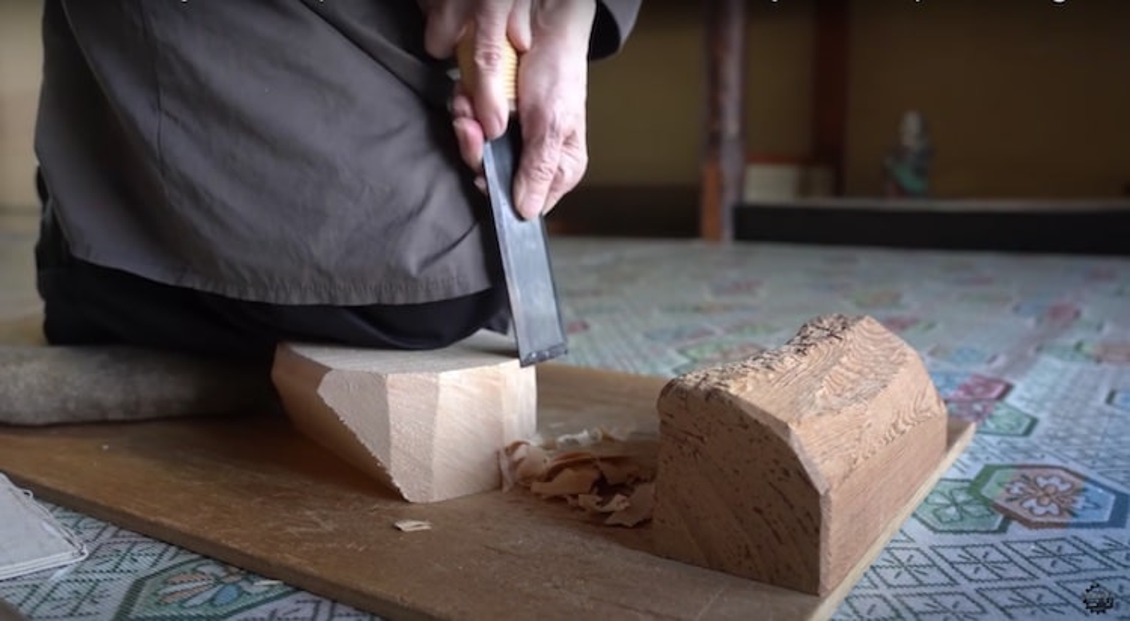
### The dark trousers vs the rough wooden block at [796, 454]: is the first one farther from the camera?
yes

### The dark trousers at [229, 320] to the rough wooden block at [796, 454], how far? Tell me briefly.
About 447 mm apart.

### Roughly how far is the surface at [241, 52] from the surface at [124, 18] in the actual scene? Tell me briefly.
It comes to 82 mm.

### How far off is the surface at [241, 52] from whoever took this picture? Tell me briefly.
It's 938 mm away.

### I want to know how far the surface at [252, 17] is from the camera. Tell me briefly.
About 937 mm from the camera.

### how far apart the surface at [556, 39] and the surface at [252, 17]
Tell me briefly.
Roughly 187 mm.

